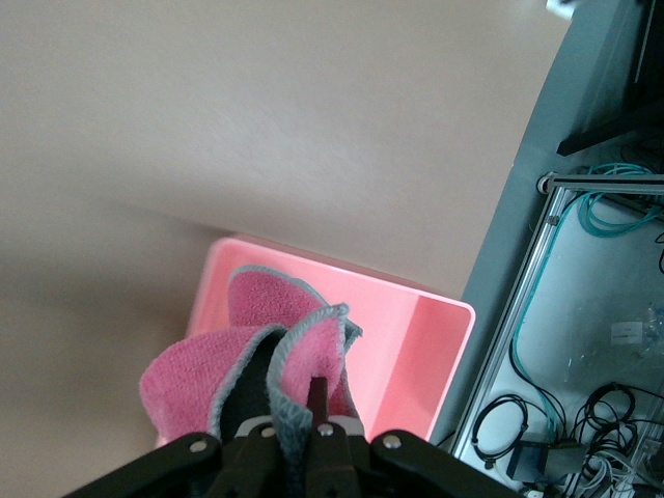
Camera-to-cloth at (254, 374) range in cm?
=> Depth: 16.5 centimetres.
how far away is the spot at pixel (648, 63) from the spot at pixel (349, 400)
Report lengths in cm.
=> Close to 168.9 centimetres.
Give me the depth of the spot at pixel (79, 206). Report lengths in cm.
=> Maybe 37.9 centimetres.
